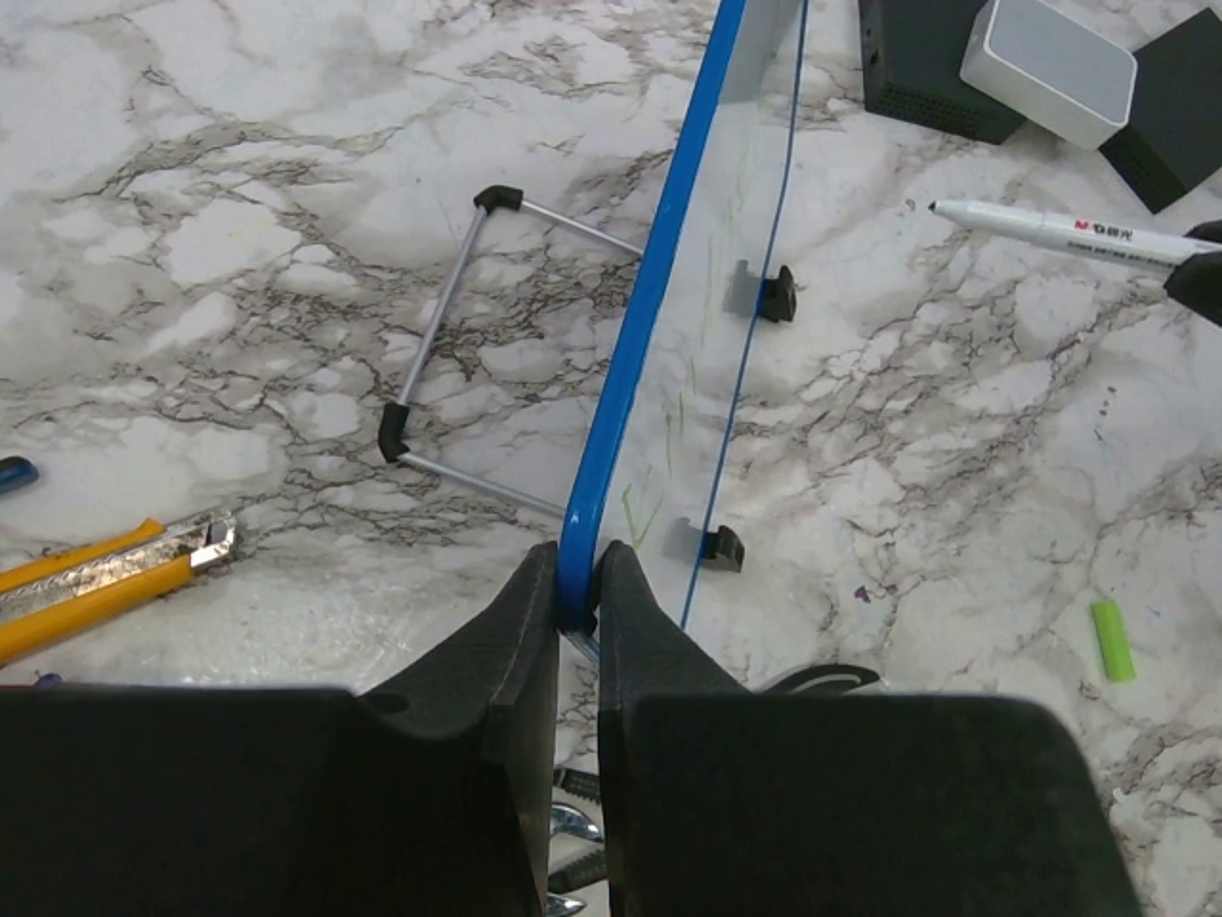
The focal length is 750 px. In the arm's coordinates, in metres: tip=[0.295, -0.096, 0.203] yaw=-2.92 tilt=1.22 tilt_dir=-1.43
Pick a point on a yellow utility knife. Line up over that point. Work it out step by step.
Yellow utility knife: at (73, 591)
Spot straight below the gripper: (583, 562)
Error right in the image ≈ -0.162 m
Error up in the image ≈ 0.017 m (as if seen from straight overhead; perspective puts the point's pixel below the landing spot)
Image right, in the arm's axes = (cos(yaw), sin(yaw)) = (cos(-2.92), sin(-2.92)) = (-0.976, -0.220)
Image up, in the arm's axes = (-sin(yaw), cos(yaw)) = (0.220, -0.976)
Move = error right × image right + error up × image up = -0.162 × (-0.976, -0.220) + 0.017 × (0.220, -0.976) = (0.162, 0.019) m
Target = tip + move = (0.295, -0.096) + (0.162, 0.019) = (0.457, -0.077) m
Length of the move = √(0.162² + 0.019²) = 0.163 m
Lined up before the move (within 0.02 m)? 0.163 ≥ 0.02, so no
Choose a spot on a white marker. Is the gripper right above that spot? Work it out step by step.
White marker: at (1156, 253)
Spot straight below the gripper: (583, 562)
Error right in the image ≈ 0.156 m
Error up in the image ≈ 0.091 m
Image right, in the arm's axes = (cos(yaw), sin(yaw)) = (cos(-2.92), sin(-2.92)) = (-0.976, -0.220)
Image up, in the arm's axes = (-sin(yaw), cos(yaw)) = (0.220, -0.976)
Move = error right × image right + error up × image up = 0.156 × (-0.976, -0.220) + 0.091 × (0.220, -0.976) = (-0.132, -0.123) m
Target = tip + move = (0.295, -0.096) + (-0.132, -0.123) = (0.163, -0.219) m
Length of the move = √((-0.132)² + (-0.123)²) = 0.180 m
Lined up (within 0.02 m)? 0.180 ≥ 0.02, so no
